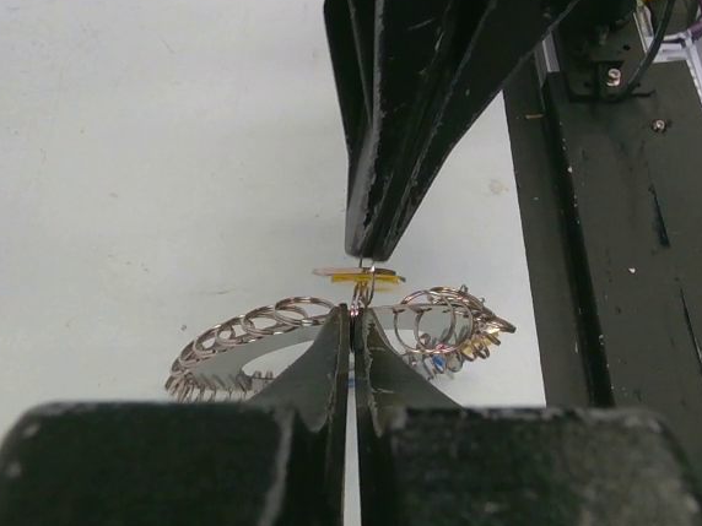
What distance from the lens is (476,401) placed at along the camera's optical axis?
314 millimetres

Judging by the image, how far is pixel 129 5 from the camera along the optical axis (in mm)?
477

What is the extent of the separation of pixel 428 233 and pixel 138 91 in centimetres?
29.4

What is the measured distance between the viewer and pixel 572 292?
34.0 centimetres

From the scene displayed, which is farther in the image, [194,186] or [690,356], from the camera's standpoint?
[194,186]

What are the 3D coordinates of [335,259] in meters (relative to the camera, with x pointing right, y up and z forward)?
(-0.011, 0.003, 0.359)

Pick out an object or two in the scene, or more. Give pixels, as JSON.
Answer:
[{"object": "yellow key", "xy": [360, 278]}]

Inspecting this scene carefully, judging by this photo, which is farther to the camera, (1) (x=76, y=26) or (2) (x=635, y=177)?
(1) (x=76, y=26)

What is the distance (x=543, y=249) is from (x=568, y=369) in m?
0.089

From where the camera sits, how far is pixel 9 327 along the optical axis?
354mm

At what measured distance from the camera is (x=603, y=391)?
0.312 metres

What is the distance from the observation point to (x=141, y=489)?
3.1cm

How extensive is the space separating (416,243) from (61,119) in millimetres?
335

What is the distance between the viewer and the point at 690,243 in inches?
13.34

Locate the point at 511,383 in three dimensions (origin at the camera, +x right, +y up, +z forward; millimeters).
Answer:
(106, -80, 316)

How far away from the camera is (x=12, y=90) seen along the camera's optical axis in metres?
0.444

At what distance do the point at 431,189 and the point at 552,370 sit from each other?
0.524 ft

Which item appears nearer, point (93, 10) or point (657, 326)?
point (657, 326)
